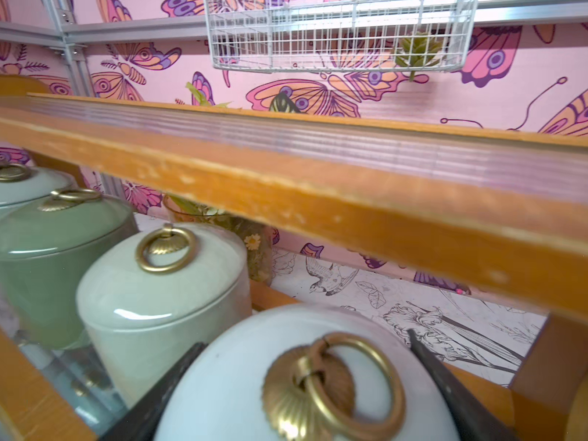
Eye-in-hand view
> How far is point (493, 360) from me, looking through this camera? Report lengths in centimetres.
Roughly 32.5 cm
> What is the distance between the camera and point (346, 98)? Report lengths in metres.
Roughly 0.425 m
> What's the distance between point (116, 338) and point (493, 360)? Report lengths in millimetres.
Roughly 429 mm
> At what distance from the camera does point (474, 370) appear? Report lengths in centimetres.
Roughly 31.4 cm
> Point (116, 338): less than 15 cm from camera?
Yes
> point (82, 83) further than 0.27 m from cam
Yes
